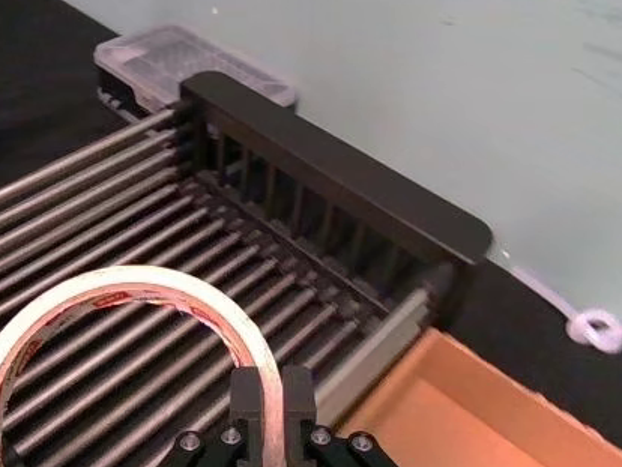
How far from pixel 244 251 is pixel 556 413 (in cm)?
19.3

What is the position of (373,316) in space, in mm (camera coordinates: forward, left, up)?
(354, -35, -48)

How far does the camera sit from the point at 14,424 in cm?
28.3

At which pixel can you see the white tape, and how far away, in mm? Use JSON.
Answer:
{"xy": [66, 299], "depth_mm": 182}

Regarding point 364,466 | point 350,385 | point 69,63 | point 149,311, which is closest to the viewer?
point 364,466

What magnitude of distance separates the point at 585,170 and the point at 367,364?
172 millimetres

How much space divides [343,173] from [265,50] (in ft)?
0.62

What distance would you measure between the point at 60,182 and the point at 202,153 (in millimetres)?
105

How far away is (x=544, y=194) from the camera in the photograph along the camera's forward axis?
1.183ft

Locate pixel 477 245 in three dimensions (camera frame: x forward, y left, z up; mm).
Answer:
(294, -79, -5)

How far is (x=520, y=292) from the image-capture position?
1.291ft

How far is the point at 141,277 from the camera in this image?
189mm

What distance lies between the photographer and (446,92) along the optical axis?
37.1 centimetres

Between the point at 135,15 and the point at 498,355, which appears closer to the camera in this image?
the point at 498,355

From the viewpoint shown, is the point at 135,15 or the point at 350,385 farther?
the point at 135,15

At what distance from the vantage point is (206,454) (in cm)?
14.7

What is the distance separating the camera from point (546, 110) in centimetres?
33.4

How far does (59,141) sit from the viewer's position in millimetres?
460
